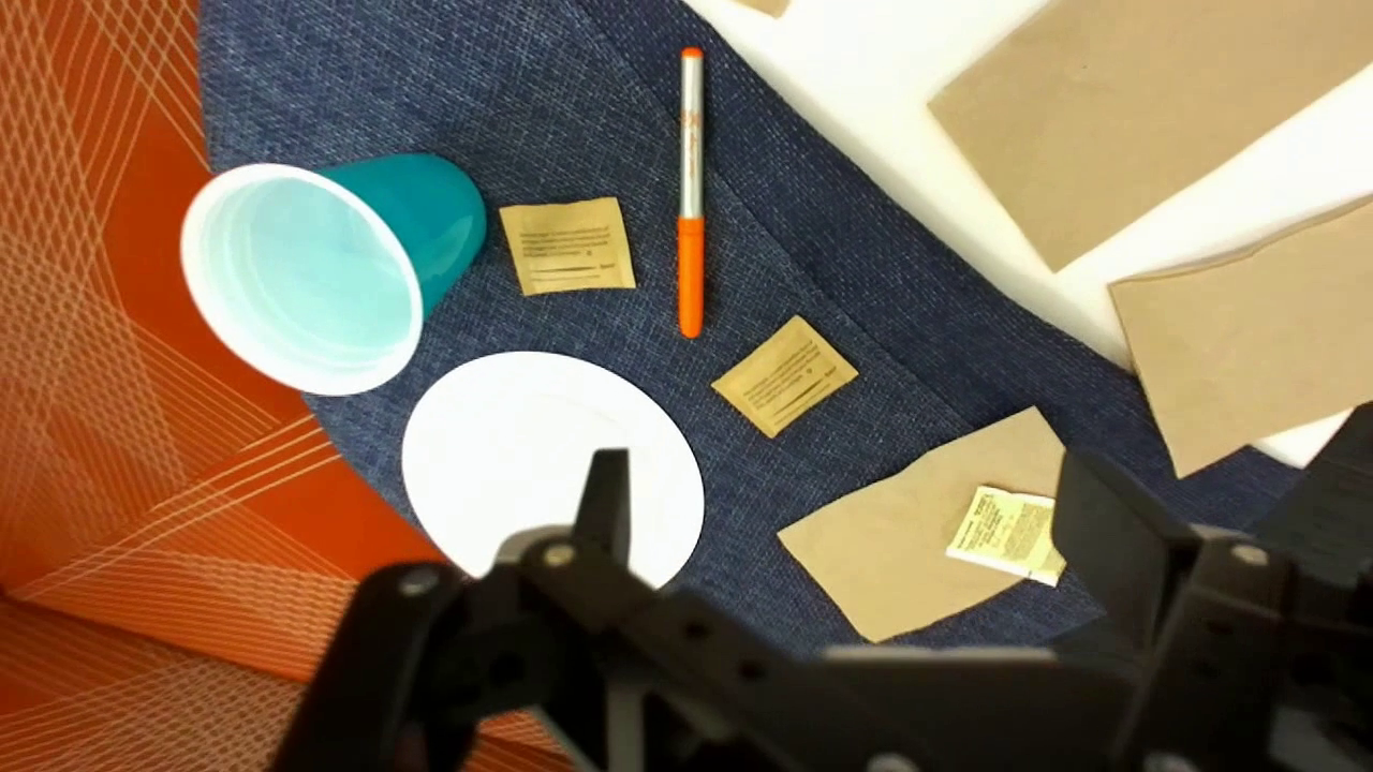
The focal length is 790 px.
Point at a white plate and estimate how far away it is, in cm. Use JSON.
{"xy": [517, 416], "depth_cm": 47.2}
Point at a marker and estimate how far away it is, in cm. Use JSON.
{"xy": [693, 60], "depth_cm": 35.5}
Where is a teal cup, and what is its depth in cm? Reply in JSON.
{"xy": [326, 253], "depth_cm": 37.8}
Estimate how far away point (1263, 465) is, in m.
0.411
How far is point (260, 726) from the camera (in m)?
0.957
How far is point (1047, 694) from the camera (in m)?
0.090
